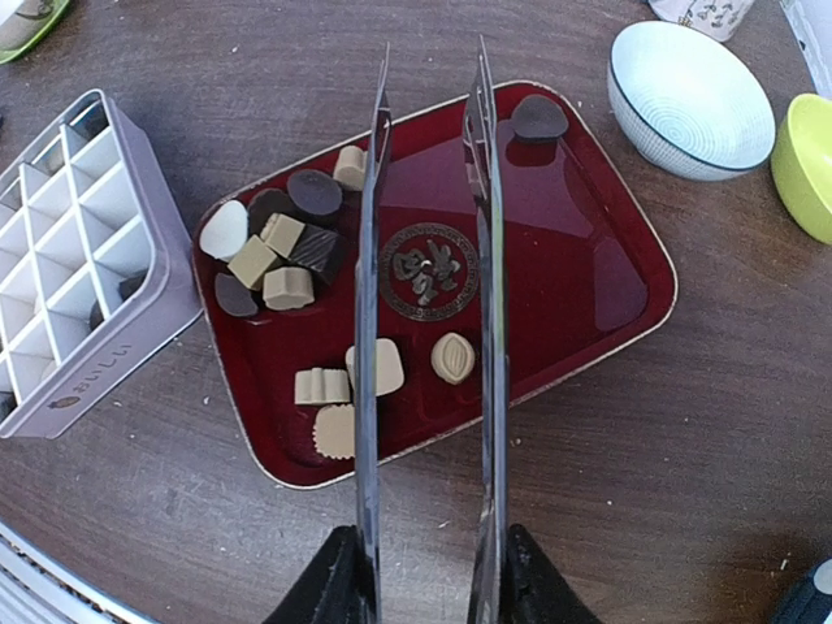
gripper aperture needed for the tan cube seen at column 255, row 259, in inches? 1 in
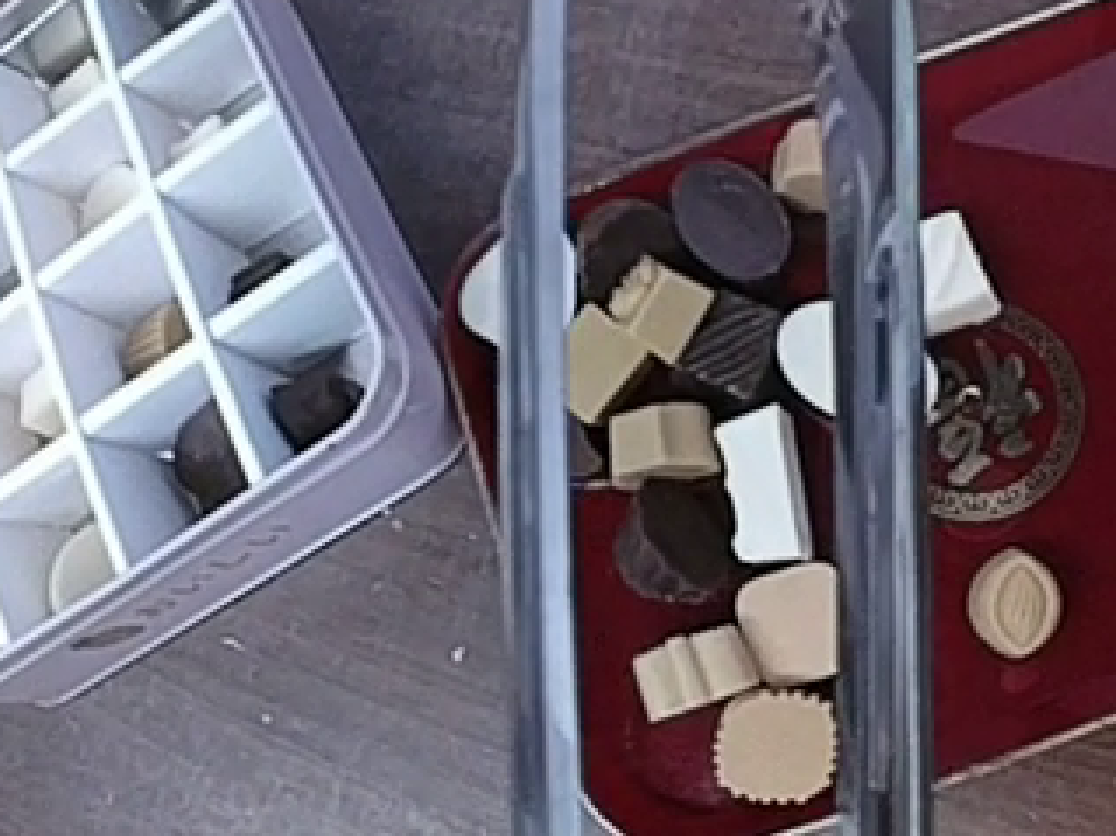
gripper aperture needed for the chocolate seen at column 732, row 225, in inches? 1 in
